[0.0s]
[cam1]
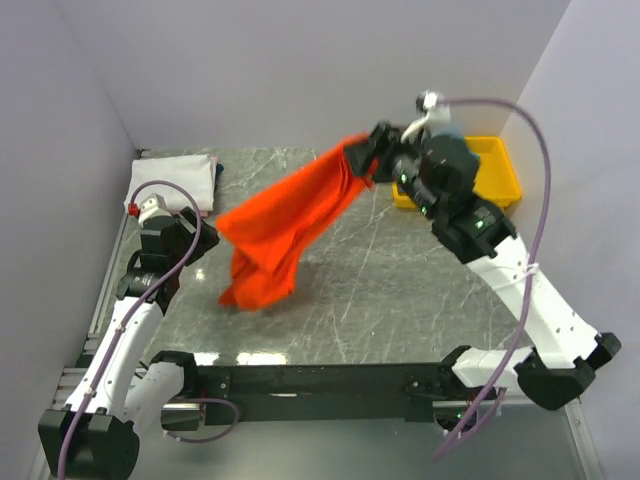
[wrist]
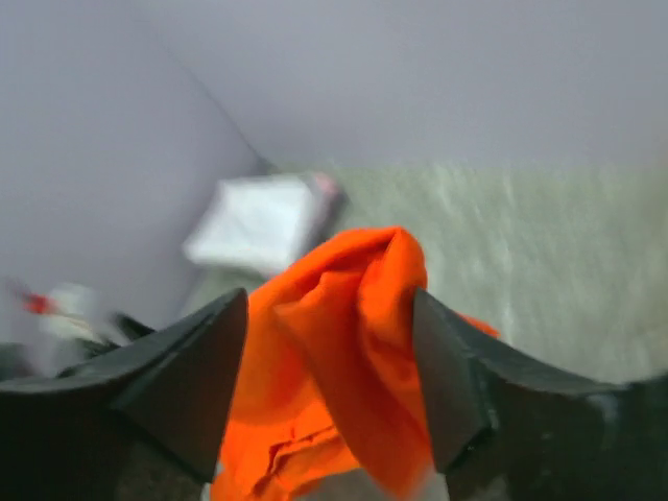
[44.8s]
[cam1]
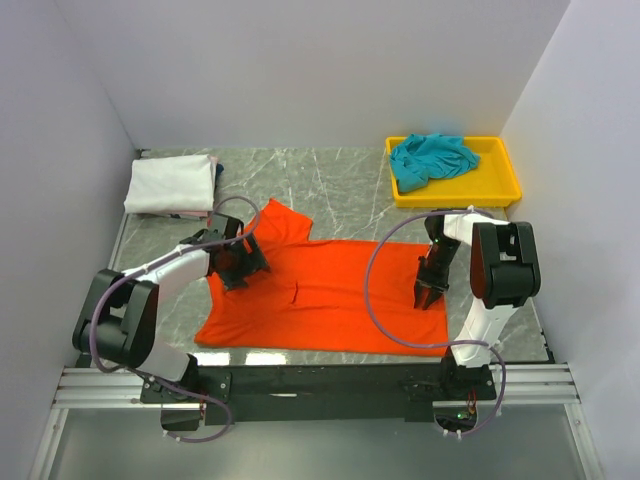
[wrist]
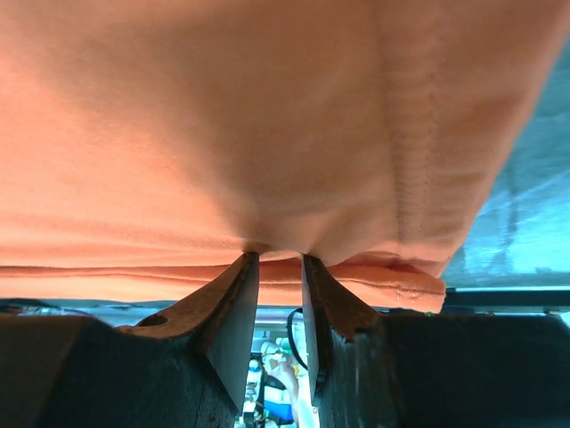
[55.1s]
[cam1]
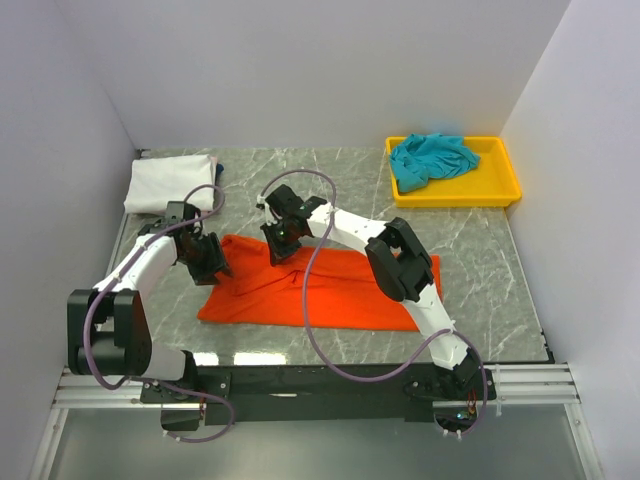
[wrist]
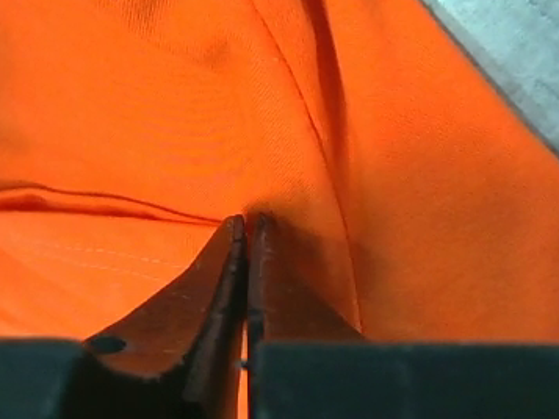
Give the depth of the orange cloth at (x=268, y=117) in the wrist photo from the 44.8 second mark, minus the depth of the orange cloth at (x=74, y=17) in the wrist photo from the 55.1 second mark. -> -0.078 m
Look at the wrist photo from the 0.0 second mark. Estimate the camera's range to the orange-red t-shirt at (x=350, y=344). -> 0.155 m
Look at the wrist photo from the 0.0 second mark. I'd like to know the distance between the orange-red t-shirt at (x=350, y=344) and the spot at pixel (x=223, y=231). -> 0.685 m
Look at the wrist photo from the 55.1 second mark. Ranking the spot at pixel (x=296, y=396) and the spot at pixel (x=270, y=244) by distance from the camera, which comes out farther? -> the spot at pixel (x=270, y=244)
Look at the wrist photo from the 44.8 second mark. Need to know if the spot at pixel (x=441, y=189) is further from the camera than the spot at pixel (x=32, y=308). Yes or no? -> no
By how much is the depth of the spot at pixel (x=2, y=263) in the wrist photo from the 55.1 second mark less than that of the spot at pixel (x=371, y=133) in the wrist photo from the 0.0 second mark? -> 0.564 m
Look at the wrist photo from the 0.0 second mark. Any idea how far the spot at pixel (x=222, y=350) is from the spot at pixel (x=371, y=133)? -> 0.685 m
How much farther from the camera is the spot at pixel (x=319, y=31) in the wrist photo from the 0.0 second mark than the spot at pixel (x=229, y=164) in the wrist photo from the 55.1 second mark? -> 0.469 m
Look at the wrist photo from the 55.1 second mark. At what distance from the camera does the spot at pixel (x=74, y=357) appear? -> 0.035 m
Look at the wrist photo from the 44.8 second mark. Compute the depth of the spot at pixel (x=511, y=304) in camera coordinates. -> 0.252 m
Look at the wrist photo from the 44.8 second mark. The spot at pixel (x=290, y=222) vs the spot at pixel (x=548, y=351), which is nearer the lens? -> the spot at pixel (x=548, y=351)
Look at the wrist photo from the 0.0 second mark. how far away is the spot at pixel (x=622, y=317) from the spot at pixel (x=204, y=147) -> 0.792 m
